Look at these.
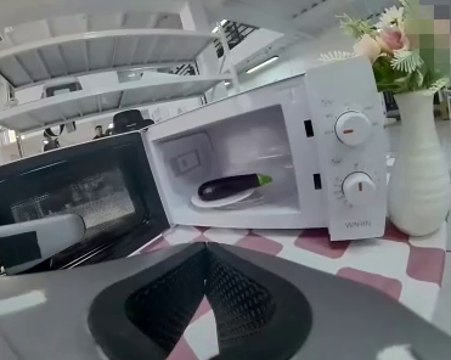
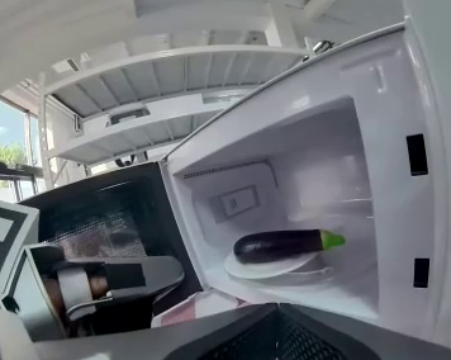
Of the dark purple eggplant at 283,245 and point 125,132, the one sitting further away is point 125,132.
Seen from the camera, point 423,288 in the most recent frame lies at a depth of 69 mm.
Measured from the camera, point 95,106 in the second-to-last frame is 1183 mm away.
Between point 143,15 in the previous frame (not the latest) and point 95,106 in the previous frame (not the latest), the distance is 3031 mm.
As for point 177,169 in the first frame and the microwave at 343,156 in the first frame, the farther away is point 177,169 in the first frame.
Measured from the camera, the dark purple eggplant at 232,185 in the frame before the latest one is 385 mm away.
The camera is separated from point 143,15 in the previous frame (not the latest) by 2561 mm.
